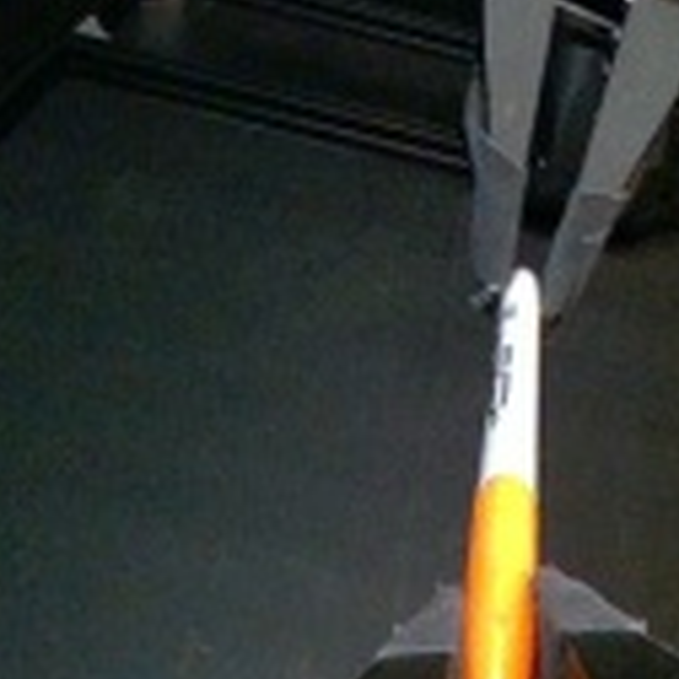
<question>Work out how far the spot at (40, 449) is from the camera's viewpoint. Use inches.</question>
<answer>18.7 inches</answer>
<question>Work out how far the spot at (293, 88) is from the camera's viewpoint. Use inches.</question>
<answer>29.3 inches</answer>
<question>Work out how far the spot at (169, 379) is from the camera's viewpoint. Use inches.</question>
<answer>20.3 inches</answer>
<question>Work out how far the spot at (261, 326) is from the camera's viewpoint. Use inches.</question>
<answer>21.9 inches</answer>
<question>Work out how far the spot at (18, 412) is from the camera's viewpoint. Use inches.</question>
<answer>19.3 inches</answer>
